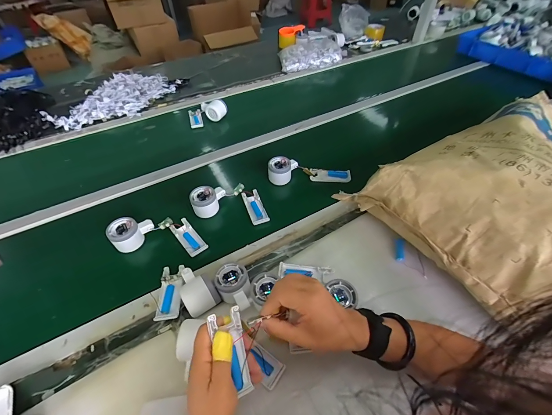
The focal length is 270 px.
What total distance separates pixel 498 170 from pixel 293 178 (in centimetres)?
41.9

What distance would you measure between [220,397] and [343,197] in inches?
15.52

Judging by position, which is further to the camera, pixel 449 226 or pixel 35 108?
pixel 35 108

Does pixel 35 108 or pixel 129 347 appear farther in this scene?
pixel 35 108

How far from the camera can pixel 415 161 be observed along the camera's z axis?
49.1 centimetres

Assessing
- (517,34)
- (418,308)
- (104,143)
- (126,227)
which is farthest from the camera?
(517,34)

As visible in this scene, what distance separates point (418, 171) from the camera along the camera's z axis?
1.484 feet

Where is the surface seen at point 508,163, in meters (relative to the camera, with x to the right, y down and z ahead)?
(0.374, -0.071, 0.430)

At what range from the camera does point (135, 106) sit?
3.048ft

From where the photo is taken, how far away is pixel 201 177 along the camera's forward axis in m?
0.817

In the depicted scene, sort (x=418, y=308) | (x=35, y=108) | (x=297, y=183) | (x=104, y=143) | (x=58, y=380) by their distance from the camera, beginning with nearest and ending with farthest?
1. (x=58, y=380)
2. (x=418, y=308)
3. (x=297, y=183)
4. (x=104, y=143)
5. (x=35, y=108)

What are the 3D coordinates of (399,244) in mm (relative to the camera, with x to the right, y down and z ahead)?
(247, 73, 536)

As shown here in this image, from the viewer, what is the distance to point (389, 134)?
4.600ft

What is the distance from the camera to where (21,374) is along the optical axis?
412mm

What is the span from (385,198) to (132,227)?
0.504 meters

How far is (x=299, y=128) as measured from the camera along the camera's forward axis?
0.842m

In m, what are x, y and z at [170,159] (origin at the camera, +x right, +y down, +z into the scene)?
(-0.325, -0.149, 0.827)

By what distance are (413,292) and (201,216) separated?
1.535 ft

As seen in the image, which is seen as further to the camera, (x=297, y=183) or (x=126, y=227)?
(x=297, y=183)

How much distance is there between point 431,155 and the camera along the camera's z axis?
49.8 centimetres

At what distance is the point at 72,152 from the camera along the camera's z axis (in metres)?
0.784

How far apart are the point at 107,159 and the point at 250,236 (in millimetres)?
519

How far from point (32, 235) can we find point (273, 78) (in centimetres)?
95.0
